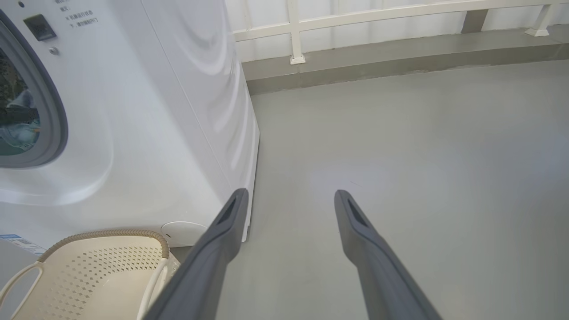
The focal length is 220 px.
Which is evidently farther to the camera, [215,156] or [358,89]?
[358,89]

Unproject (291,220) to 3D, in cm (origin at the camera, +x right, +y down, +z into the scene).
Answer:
(1.6, 12.9, 46.1)

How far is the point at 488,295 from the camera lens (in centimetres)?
30.8

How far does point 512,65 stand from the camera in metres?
0.718

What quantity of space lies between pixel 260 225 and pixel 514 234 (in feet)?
1.512

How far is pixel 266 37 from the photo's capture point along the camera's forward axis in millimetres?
835

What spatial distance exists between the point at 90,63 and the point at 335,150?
504 millimetres

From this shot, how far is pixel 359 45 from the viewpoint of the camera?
883mm

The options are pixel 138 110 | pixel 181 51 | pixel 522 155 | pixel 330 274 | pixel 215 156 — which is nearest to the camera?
pixel 138 110

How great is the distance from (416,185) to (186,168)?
0.452 metres

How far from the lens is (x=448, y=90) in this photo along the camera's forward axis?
68.3 cm

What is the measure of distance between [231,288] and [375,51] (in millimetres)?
898

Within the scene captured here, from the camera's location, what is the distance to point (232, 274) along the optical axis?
0.406 m

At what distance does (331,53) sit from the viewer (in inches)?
34.44

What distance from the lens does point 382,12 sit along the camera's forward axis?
751mm

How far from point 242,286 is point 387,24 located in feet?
3.260

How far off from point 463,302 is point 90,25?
0.545m

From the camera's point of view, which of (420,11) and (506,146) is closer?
(506,146)

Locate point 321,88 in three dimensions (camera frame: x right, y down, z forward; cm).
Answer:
(13.6, -25.7, 79.9)

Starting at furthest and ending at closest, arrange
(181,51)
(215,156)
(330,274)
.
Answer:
(330,274) → (215,156) → (181,51)

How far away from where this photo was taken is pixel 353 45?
2.904 feet

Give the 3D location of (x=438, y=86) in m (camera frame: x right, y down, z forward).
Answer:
(0.504, -0.238, 0.707)

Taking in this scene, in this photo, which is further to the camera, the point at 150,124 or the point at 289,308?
the point at 289,308
